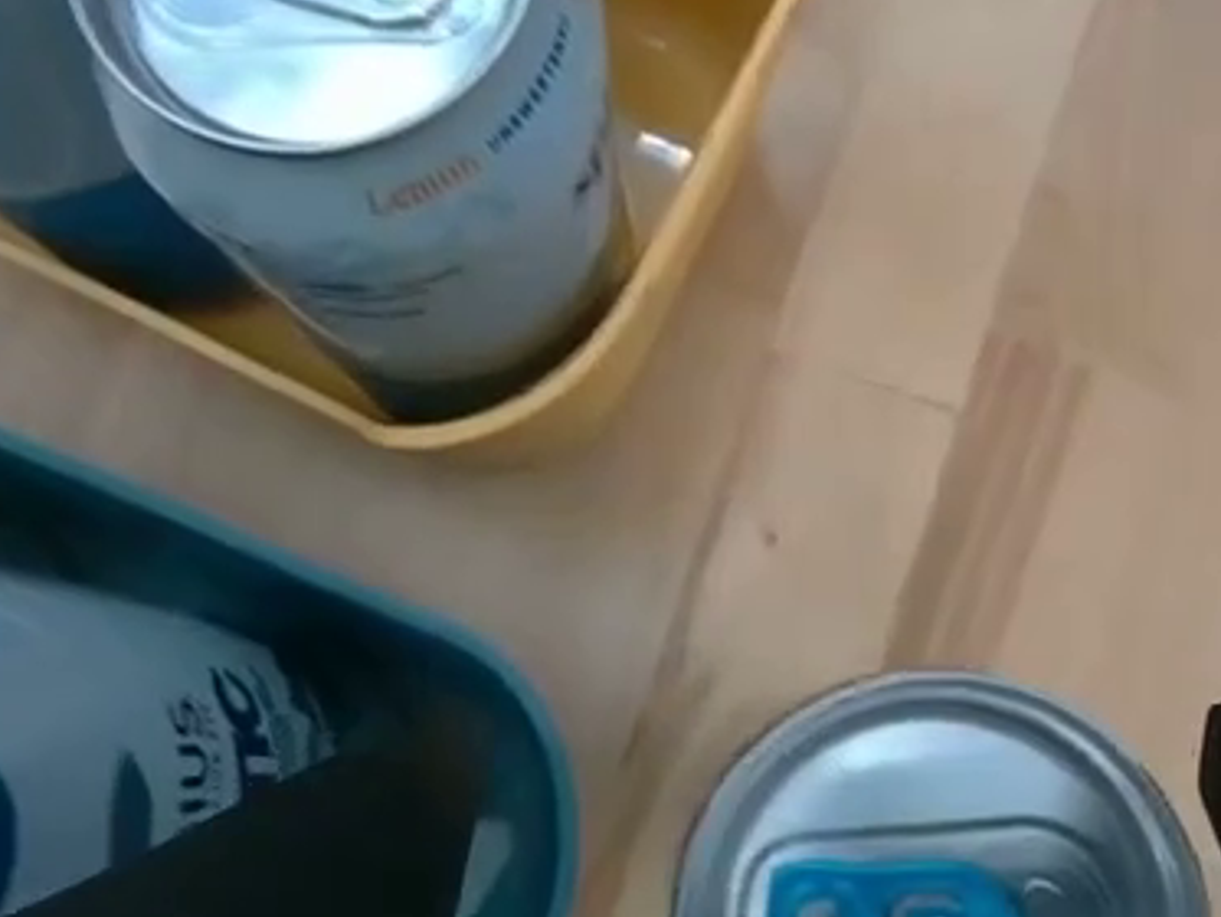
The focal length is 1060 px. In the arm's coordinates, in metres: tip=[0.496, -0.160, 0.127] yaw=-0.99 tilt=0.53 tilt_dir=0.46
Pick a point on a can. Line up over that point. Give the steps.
Can: at (964, 777)
Spot straight below the gripper: (767, 758)
Error right in the picture ≈ 0.011 m
Error up in the picture ≈ -0.002 m
Picture right, in the arm's axes = (cos(yaw), sin(yaw)) = (cos(-0.99), sin(-0.99)) = (0.549, -0.836)
Picture up, in the arm's axes = (-sin(yaw), cos(yaw)) = (0.836, 0.549)
Move = error right × picture right + error up × picture up = 0.011 × (0.549, -0.836) + (-0.002) × (0.836, 0.549) = (0.004, -0.010) m
New position = tip + move = (0.496, -0.160) + (0.004, -0.010) = (0.500, -0.170) m
Length of the move = √(0.004² + (-0.010)²) = 0.011 m
Lined up to begin with (within 0.02 m)? 0.011 < 0.02, so yes
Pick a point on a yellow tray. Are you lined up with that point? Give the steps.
Yellow tray: at (695, 21)
Spot straight below the gripper: (767, 758)
Error right in the picture ≈ -0.017 m
Error up in the picture ≈ 0.173 m
Picture right, in the arm's axes = (cos(yaw), sin(yaw)) = (cos(-0.99), sin(-0.99)) = (0.549, -0.836)
Picture up, in the arm's axes = (-sin(yaw), cos(yaw)) = (0.836, 0.549)
Move = error right × picture right + error up × picture up = -0.017 × (0.549, -0.836) + 0.173 × (0.836, 0.549) = (0.135, 0.109) m
New position = tip + move = (0.496, -0.160) + (0.135, 0.109) = (0.631, -0.051) m
Length of the move = √(0.135² + 0.109²) = 0.174 m
Lined up (within 0.02 m)? 0.174 ≥ 0.02, so no
